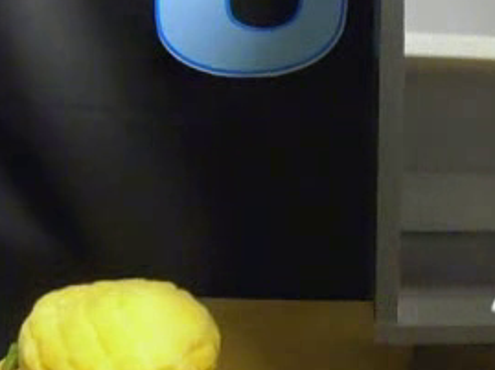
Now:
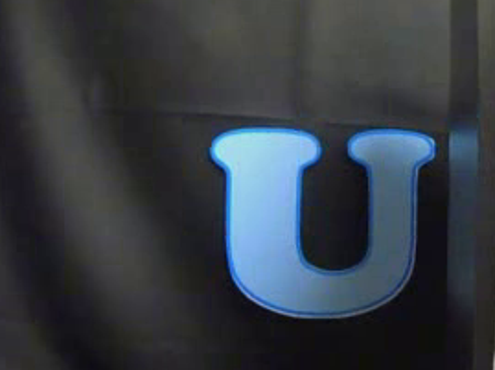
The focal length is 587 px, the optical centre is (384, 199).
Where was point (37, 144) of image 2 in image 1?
out of view
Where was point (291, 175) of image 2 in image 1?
out of view
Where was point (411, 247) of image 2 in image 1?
[341, 8]
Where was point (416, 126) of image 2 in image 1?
out of view
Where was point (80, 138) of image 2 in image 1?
out of view
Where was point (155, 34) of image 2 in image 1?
out of view
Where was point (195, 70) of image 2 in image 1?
out of view
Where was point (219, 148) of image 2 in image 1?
out of view
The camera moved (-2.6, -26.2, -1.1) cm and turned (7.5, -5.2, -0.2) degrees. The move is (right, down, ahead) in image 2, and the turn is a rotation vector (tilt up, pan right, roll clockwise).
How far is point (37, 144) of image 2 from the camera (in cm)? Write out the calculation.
Match in image 1: out of view, so can't triangulate
Depth ≈ 75.7 cm
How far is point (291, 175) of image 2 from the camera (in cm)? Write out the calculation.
Match in image 1: out of view, so can't triangulate
Depth ≈ 78.5 cm
